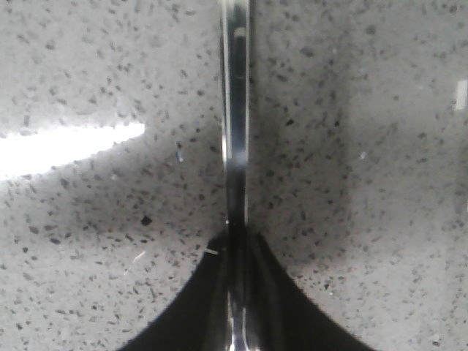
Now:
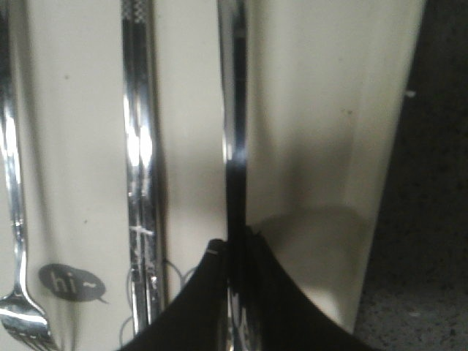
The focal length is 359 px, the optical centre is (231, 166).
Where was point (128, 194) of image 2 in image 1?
out of view
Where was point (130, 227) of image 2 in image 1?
out of view
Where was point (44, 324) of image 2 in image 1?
out of view
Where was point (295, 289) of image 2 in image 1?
on the gripper
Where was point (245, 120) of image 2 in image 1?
moved
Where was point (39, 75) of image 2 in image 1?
out of view
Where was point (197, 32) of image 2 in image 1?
out of view
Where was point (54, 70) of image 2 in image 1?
out of view
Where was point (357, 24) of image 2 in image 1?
out of view
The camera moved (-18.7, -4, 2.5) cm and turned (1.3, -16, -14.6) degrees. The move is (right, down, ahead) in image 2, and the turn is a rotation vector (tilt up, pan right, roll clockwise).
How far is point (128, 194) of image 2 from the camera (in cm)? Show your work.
Same point in image 1: out of view, so can't triangulate
Depth ≈ 13.6 cm
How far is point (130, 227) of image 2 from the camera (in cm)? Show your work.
Same point in image 1: out of view, so can't triangulate
Depth ≈ 14.0 cm
